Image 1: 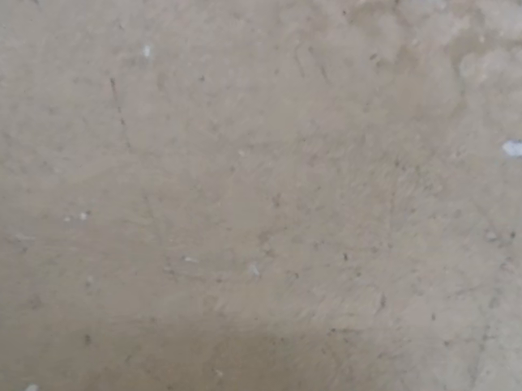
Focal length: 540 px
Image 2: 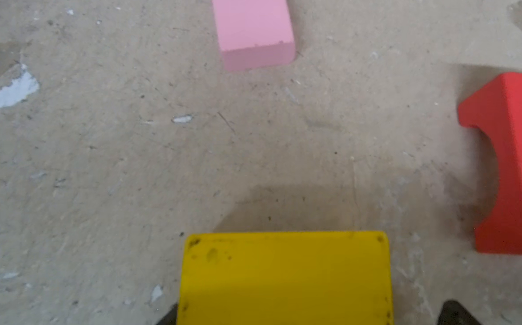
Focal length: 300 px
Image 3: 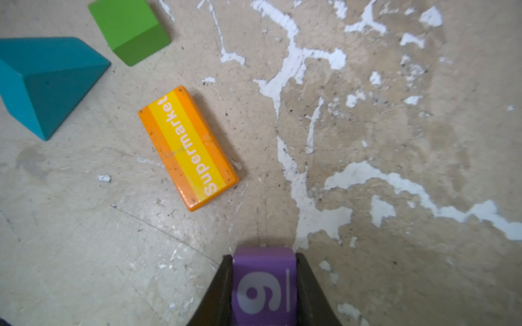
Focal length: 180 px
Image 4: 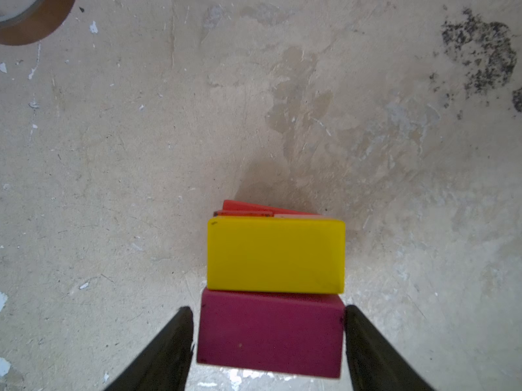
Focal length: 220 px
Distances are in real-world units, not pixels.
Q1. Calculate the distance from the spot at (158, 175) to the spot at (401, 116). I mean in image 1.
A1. ~4.9 centimetres

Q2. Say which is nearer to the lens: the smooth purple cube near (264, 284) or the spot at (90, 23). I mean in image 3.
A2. The smooth purple cube near (264, 284)

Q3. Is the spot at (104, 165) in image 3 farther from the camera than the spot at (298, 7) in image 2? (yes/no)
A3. No

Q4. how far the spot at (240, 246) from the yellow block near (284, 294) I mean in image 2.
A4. ~1.7 centimetres

